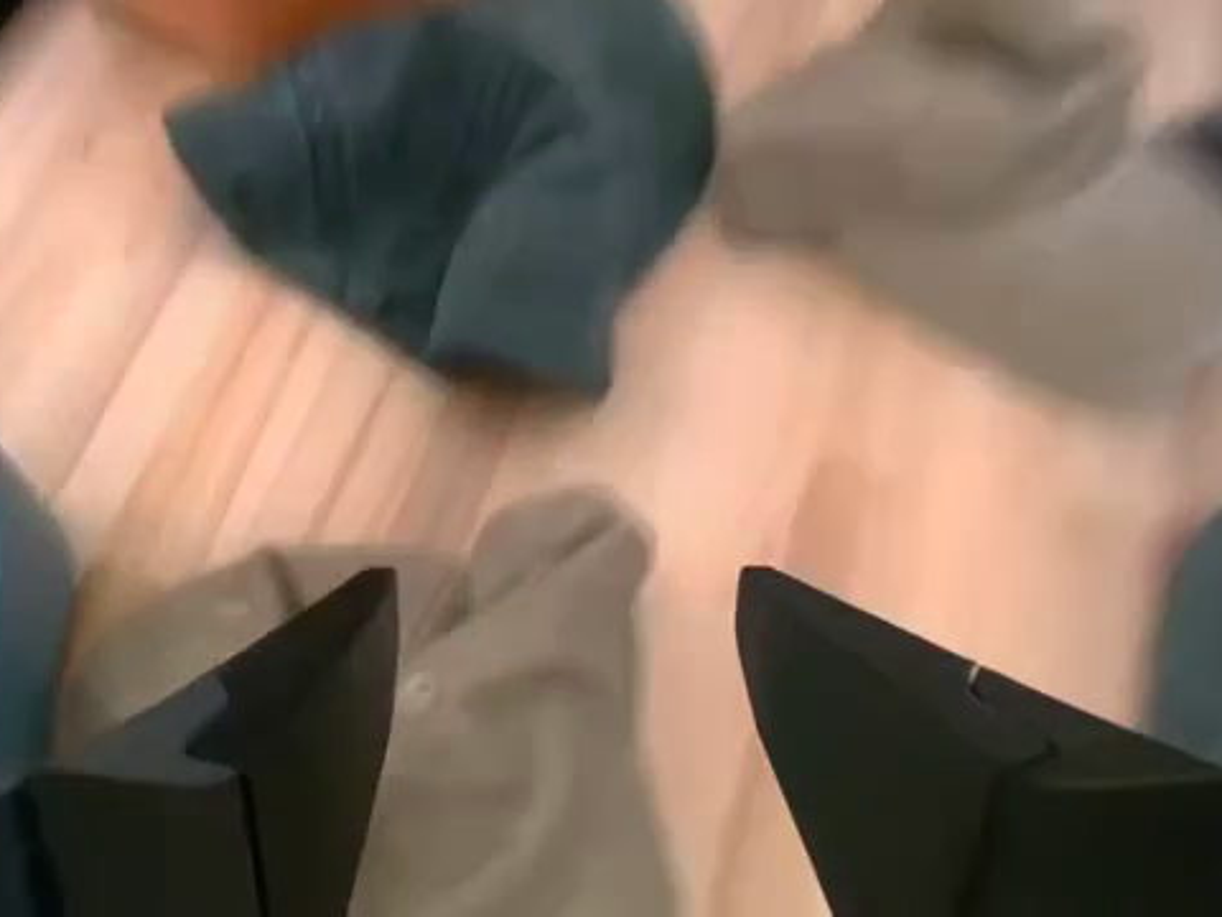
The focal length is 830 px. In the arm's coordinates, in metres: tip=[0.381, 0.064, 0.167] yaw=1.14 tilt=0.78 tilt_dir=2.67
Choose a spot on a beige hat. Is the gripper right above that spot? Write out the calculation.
Beige hat: pixel (510, 831)
Going straight down, the gripper lands at: (520, 723)
Error right in the picture ≈ -0.003 m
Error up in the picture ≈ -0.025 m
Picture right, in the arm's axes = (cos(yaw), sin(yaw)) = (cos(1.14), sin(1.14)) = (0.418, 0.909)
Picture up, in the arm's axes = (-sin(yaw), cos(yaw)) = (-0.909, 0.418)
Move = error right · picture right + error up · picture up = -0.003 · (0.418, 0.909) + (-0.025) · (-0.909, 0.418) = (0.021, -0.013) m
Target = tip + move = (0.381, 0.064) + (0.021, -0.013) = (0.402, 0.051) m
Distance to move = √(0.021² + (-0.013)²) = 0.025 m
Lined up (within 0.02 m)? 0.025 ≥ 0.02, so no
